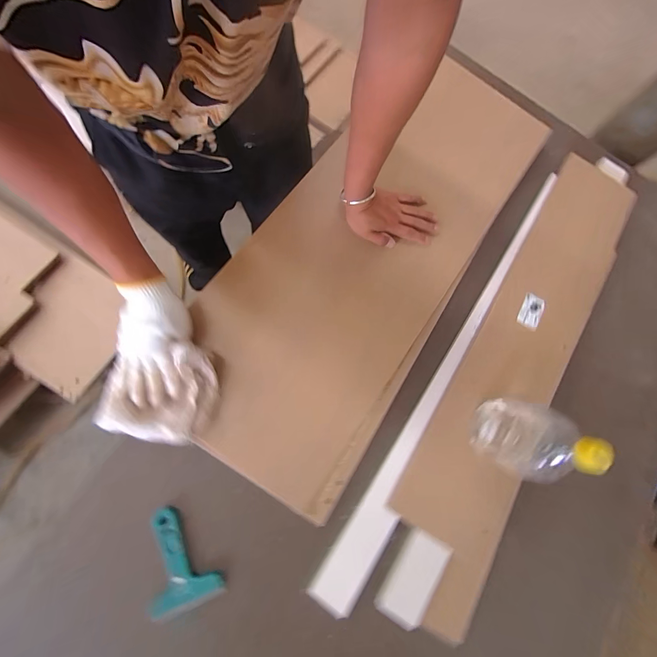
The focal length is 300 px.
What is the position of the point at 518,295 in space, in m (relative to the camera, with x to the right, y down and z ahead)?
(0.355, -0.062, 0.567)

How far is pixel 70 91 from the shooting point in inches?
9.57

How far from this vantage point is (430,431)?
1.692 feet

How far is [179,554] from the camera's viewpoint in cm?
45.2

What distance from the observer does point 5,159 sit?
295 millimetres

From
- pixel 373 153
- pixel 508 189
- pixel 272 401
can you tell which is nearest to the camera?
pixel 373 153

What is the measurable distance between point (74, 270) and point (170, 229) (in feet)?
1.452

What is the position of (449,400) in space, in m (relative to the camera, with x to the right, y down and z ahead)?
(0.210, 0.125, 0.527)

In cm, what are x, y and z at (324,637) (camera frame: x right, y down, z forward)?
(-0.7, 47.4, 46.4)

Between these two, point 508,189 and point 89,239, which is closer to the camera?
point 89,239

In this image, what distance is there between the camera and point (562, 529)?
0.503m

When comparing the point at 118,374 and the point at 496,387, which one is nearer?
the point at 118,374

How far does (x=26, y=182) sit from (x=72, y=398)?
0.774 m

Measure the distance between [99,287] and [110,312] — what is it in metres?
0.083

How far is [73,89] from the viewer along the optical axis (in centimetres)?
24.3

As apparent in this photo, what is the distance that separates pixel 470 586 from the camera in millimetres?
459

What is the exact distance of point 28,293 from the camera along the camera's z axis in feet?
2.861

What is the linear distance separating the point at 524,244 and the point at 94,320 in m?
1.161

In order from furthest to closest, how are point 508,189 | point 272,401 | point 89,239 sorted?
1. point 508,189
2. point 272,401
3. point 89,239

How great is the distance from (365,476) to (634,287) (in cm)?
73.3

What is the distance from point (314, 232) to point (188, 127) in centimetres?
24.3

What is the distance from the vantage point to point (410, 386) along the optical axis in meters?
0.562

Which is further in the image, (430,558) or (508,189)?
(508,189)
